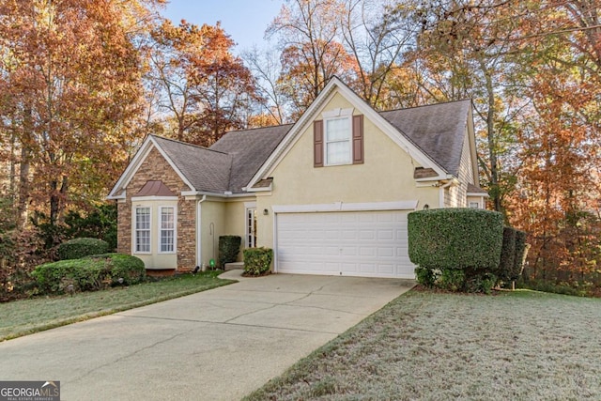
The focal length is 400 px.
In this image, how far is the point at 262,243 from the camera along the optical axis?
14.1 metres

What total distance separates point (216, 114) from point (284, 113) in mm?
5257

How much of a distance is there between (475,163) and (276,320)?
14253mm

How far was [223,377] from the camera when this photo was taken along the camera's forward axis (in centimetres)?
435

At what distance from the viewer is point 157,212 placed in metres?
15.1

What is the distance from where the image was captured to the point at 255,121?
30.4 meters

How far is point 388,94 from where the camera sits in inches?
1063

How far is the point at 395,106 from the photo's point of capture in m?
27.2

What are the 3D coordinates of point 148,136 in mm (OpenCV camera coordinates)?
(-5909, -2488, 15648)

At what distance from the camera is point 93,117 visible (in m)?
18.3

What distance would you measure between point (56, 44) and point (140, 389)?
17379mm

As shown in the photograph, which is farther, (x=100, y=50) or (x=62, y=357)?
(x=100, y=50)

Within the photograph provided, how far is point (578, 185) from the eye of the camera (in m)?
16.0

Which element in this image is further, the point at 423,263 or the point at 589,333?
the point at 423,263

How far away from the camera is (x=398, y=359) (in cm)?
475

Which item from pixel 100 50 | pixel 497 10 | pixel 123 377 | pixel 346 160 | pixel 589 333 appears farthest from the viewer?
pixel 100 50

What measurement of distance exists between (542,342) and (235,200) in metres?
12.5

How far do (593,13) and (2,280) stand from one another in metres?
19.2

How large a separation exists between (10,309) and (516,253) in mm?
12996

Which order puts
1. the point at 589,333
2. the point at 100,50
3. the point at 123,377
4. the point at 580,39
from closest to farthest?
the point at 123,377
the point at 589,333
the point at 580,39
the point at 100,50

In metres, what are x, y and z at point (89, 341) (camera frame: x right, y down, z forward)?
(-3.11, 2.08, 5.92)

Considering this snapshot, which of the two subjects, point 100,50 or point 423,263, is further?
point 100,50

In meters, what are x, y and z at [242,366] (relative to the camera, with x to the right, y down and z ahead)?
(-0.67, 1.93, 4.67)
